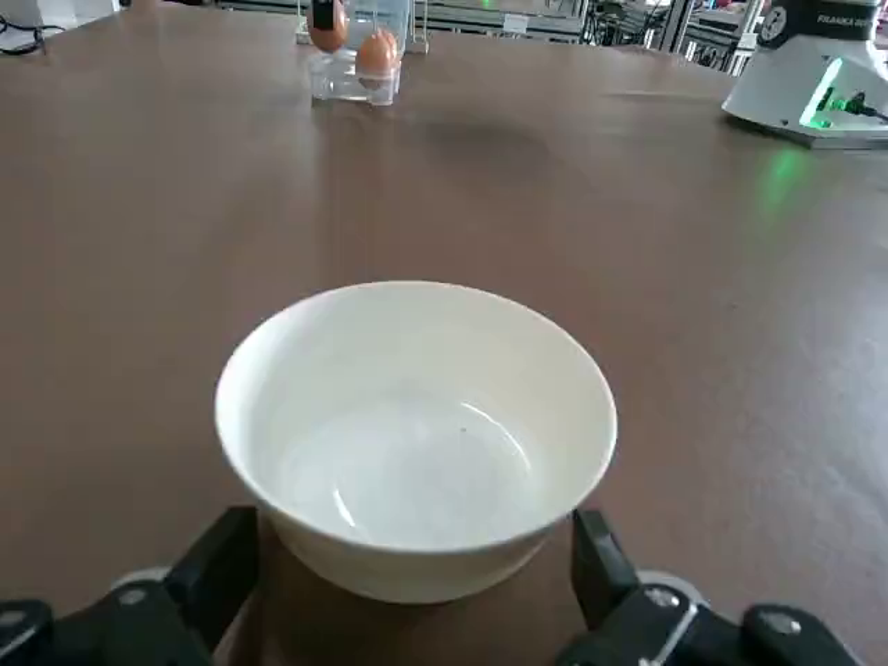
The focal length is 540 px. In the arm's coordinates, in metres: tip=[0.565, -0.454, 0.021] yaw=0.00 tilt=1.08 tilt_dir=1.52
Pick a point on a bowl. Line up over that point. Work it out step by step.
Bowl: pixel (418, 432)
Going straight down, the gripper lands at: (415, 545)
Offset right in the picture ≈ -0.001 m
Offset up in the picture ≈ 0.042 m
Picture right, in the arm's axes = (cos(yaw), sin(yaw)) = (cos(0.00), sin(0.00)) = (1.000, 0.000)
Picture up, in the arm's axes = (-sin(yaw), cos(yaw)) = (0.000, 1.000)
Move = offset right × picture right + offset up × picture up = -0.001 × (1.000, 0.000) + 0.042 × (0.000, 1.000) = (-0.001, 0.042) m
Goal = tip + move = (0.565, -0.454) + (-0.001, 0.042) = (0.564, -0.412) m
Distance to move = √((-0.001)² + 0.042²) = 0.042 m
Lined up already (within 0.02 m)? 0.042 ≥ 0.02, so no
